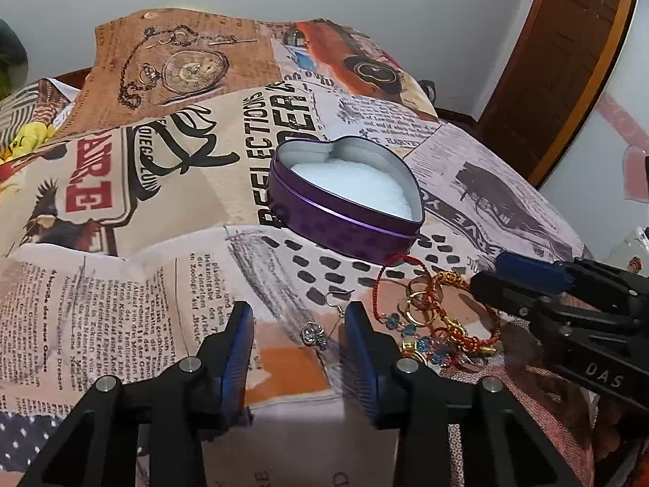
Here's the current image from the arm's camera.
Question: Does the open purple heart-shaped tin have a width larger than 70 mm?
Answer: Yep

Question: Give the depth of the open purple heart-shaped tin relative to the camera. Reply in plain English.
Answer: Roughly 158 mm from the viewpoint.

Question: Distance, the open purple heart-shaped tin @ (337, 221) to the silver earring @ (313, 334)? Reply in plain English.
Answer: Just about 62 mm.

Question: farther from camera: the silver earring or the blanket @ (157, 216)? Reply in plain English.
Answer: The blanket is deeper.

